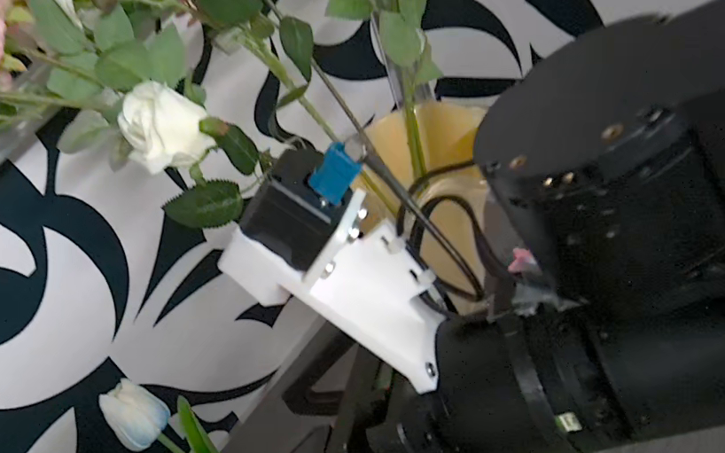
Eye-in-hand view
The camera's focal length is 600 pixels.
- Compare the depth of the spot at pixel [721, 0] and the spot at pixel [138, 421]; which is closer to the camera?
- The spot at pixel [721, 0].
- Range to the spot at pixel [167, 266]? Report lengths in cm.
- 57.8 centimeters.
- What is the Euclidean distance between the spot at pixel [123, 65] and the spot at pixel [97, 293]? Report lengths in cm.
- 24.5 centimeters.
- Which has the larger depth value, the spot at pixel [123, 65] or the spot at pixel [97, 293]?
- The spot at pixel [97, 293].
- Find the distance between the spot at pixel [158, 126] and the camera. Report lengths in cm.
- 35.1 centimeters.
